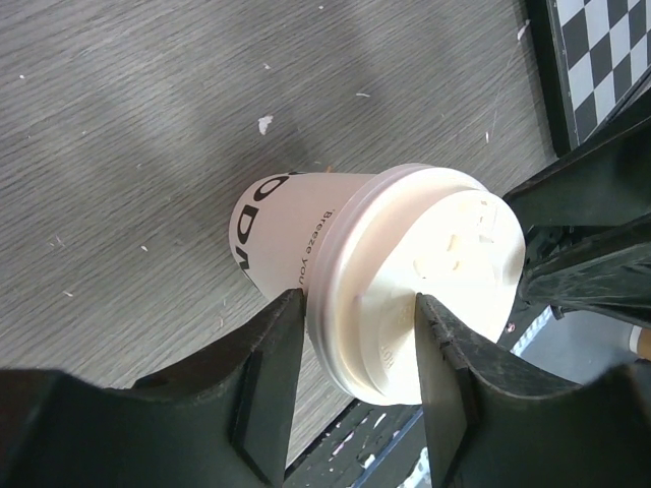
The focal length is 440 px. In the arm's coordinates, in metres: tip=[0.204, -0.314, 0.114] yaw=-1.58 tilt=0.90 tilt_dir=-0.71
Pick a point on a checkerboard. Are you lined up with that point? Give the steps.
Checkerboard: at (616, 36)
Spot straight below the gripper: (356, 299)
Offset right in the image ≈ 0.350 m
Offset up in the image ≈ 0.145 m
Image right, in the arm's axes = (cos(yaw), sin(yaw)) = (cos(-1.58), sin(-1.58)) = (-0.009, -1.000)
Image up, in the arm's axes = (-sin(yaw), cos(yaw)) = (1.000, -0.009)
Move = offset right * image right + offset up * image up = 0.350 * (-0.009, -1.000) + 0.145 * (1.000, -0.009) = (0.142, -0.351) m
Target = tip + move = (0.204, -0.314) + (0.142, -0.351) = (0.346, -0.665) m
Distance to move = sqrt(0.142^2 + (-0.351)^2) = 0.379 m
Lined up (within 0.02 m)? 0.379 >= 0.02, so no
